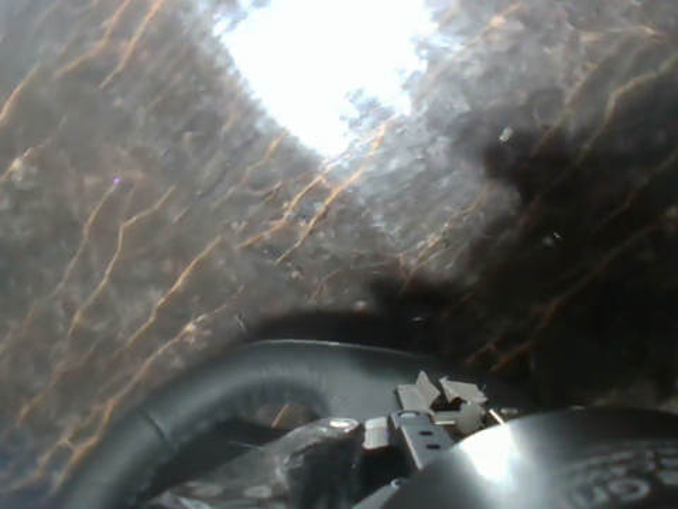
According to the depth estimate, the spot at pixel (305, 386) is 304 millimeters from the camera.
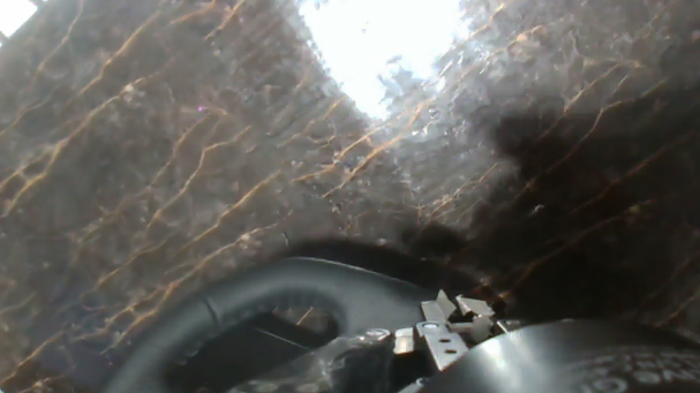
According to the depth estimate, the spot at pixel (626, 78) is 352 millimeters from the camera.
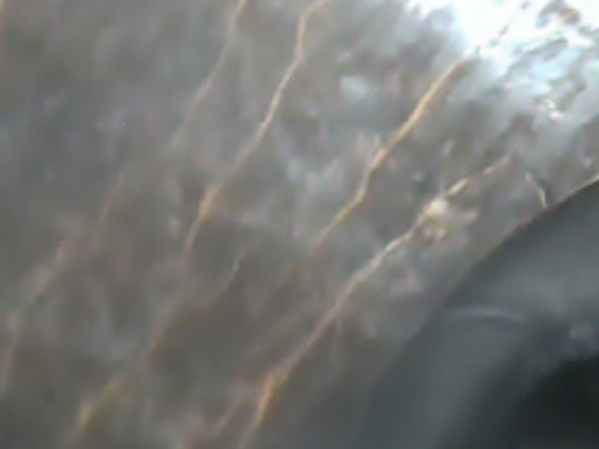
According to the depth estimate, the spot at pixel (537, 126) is 407 millimeters from the camera.
